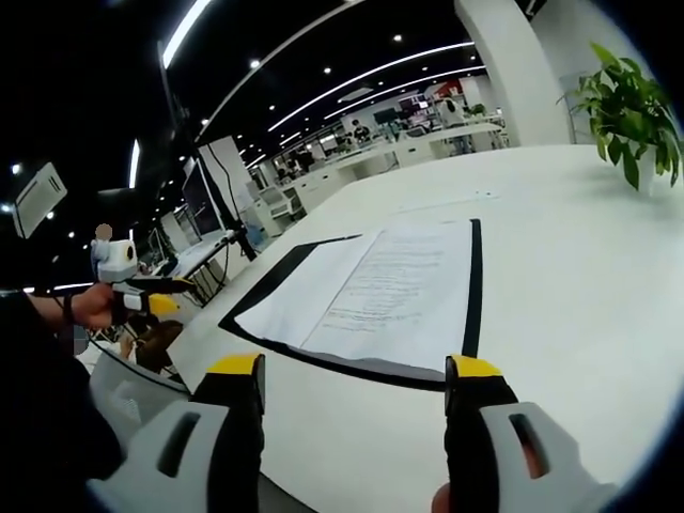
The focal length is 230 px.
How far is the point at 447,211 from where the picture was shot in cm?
45.0

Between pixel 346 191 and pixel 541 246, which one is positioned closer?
pixel 541 246

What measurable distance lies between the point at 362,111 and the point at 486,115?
10.690ft

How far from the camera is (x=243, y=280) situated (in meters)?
0.60

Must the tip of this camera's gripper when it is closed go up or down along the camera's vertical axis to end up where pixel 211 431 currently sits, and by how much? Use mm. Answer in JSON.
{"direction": "up", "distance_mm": 19}

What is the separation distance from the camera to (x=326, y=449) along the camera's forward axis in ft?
0.49

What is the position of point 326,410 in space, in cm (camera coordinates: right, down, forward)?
(-2.3, 14.7, 18.8)

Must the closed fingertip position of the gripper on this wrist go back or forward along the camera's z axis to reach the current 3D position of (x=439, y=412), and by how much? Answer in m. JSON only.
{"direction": "forward", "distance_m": 0.021}

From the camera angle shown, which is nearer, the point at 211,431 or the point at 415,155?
the point at 211,431

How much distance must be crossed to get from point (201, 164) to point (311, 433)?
2.228 ft

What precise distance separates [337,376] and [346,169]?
2.96 m

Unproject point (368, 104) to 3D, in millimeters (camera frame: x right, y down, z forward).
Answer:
(488, -4300, 5077)

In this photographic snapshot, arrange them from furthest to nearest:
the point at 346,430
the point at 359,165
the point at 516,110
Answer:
the point at 359,165 > the point at 516,110 > the point at 346,430

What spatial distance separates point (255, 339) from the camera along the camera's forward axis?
33.6 cm

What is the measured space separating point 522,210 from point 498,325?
0.28 metres

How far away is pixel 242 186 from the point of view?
13.413 feet

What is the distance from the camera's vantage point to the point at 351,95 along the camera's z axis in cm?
473.9

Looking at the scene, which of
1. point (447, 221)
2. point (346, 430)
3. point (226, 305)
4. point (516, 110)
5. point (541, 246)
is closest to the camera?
point (346, 430)

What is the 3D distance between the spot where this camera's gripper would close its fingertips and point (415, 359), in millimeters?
81

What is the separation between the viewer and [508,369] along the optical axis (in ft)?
0.48

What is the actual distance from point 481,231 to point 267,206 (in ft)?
11.50

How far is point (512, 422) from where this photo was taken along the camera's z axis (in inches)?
1.45

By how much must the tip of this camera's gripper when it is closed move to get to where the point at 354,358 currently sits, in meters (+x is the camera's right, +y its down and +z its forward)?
(0.000, 0.037, 0.090)

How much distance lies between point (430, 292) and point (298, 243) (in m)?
0.49

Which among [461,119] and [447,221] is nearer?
[447,221]

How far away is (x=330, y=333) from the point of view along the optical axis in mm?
268

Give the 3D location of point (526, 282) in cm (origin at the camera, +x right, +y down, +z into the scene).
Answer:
(21.0, 2.5, 20.9)
